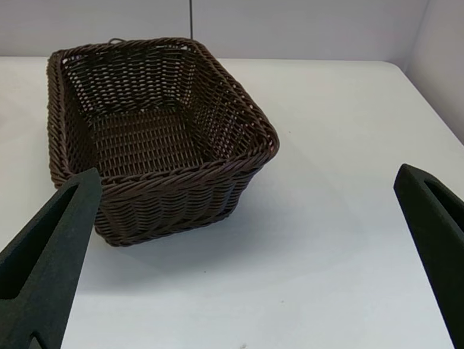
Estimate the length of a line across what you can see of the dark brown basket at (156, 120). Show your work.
True span ~ 20.6 cm
Opposite edges: (49, 150), (274, 128)
Span in the image = sqrt((274 - 49)**2 + (150 - 128)**2) = 226 px
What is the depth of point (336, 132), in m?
0.52
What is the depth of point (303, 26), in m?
0.69
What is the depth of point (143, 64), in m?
0.54
